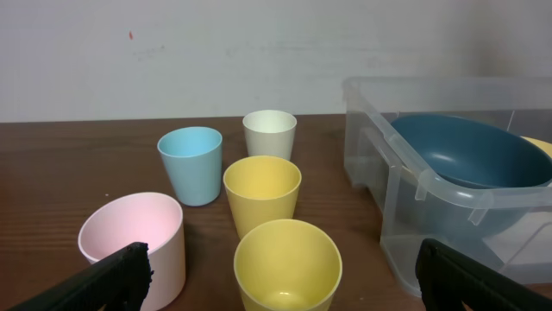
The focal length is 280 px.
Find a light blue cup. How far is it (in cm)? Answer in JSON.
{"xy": [191, 146], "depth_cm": 36.5}
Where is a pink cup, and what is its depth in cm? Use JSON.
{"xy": [141, 217], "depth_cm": 25.9}
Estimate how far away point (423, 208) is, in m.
0.21
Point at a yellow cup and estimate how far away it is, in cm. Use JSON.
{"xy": [261, 178], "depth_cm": 31.8}
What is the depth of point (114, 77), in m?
0.54
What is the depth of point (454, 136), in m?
0.38
